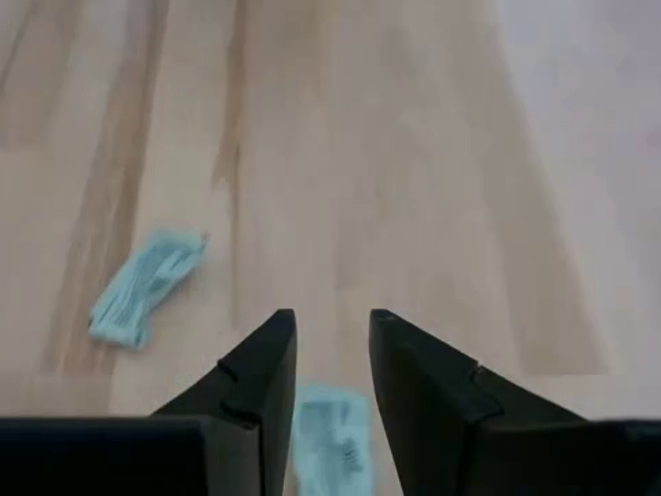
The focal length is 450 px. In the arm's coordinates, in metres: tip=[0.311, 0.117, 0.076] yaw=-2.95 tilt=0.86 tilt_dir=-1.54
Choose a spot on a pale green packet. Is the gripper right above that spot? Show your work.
Pale green packet: at (332, 414)
Where the gripper would land: (276, 393)
Error right in the picture ~ 0.022 m
Error up in the picture ~ -0.007 m
Picture right, in the arm's axes = (cos(yaw), sin(yaw)) = (cos(-2.95), sin(-2.95)) = (-0.982, -0.190)
Picture up, in the arm's axes = (-sin(yaw), cos(yaw)) = (0.190, -0.982)
Move = error right * picture right + error up * picture up = 0.022 * (-0.982, -0.190) + (-0.007) * (0.190, -0.982) = (-0.023, 0.003) m
Target = tip + move = (0.311, 0.117) + (-0.023, 0.003) = (0.288, 0.120) m
Distance to move = sqrt((-0.023)**2 + 0.003**2) = 0.023 m
Lined up (within 0.02 m)? 0.023 >= 0.02, so no
